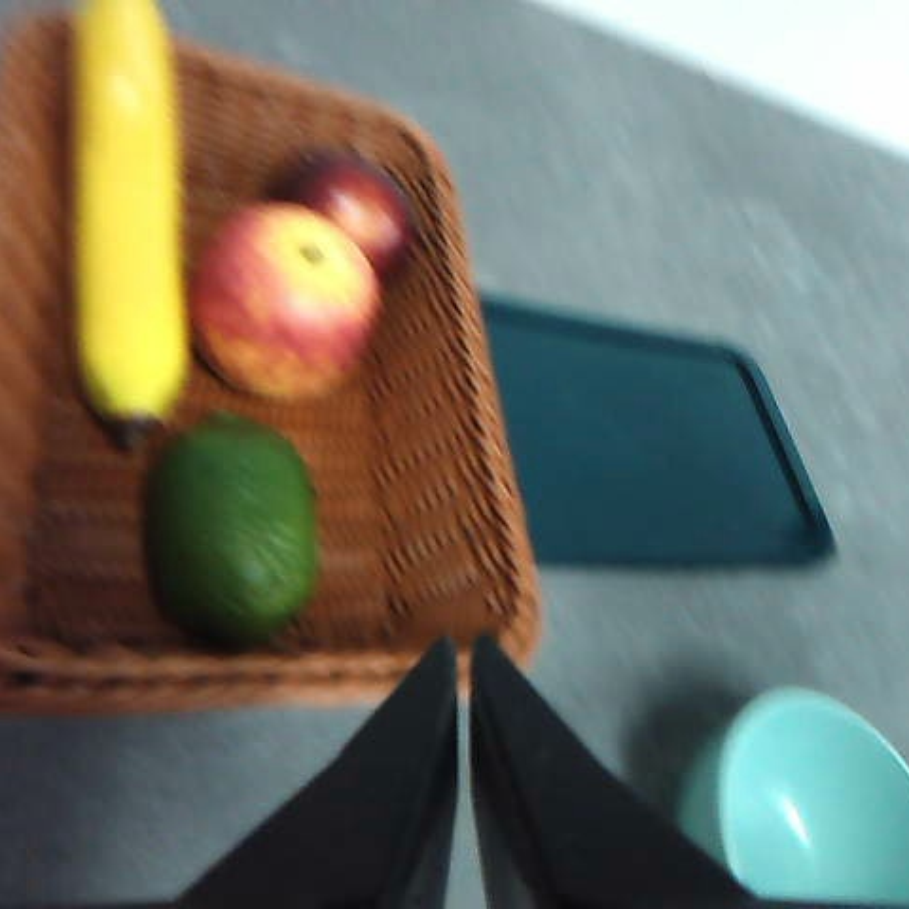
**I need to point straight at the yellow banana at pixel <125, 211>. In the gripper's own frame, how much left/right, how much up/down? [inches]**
In the end effector's frame, pointing the fingers straight at the yellow banana at pixel <125, 211> calls for a shift of 5.0 inches to the left and 1.7 inches up.

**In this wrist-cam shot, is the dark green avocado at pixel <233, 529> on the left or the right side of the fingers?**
For the dark green avocado at pixel <233, 529>, it's left.

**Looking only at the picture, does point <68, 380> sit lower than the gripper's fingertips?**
No.

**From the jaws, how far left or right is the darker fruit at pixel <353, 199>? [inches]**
Something like 1.9 inches to the left.

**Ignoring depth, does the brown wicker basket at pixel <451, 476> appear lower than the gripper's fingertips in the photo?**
No.

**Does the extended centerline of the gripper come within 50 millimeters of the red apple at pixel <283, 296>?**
No.

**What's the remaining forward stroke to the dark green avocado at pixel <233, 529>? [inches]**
5.5 inches.

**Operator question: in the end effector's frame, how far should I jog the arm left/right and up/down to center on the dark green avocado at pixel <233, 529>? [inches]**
The in-plane displacement from the gripper axis to the dark green avocado at pixel <233, 529> amounts to 2.9 inches to the left and 1.8 inches down.

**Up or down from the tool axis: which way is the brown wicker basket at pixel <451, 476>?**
In the tool frame, the vertical direction toward the brown wicker basket at pixel <451, 476> is down.

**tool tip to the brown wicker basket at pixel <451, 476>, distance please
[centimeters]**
roughly 22.2 centimeters

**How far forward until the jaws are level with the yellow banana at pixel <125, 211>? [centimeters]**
Around 22.8 centimeters to go.

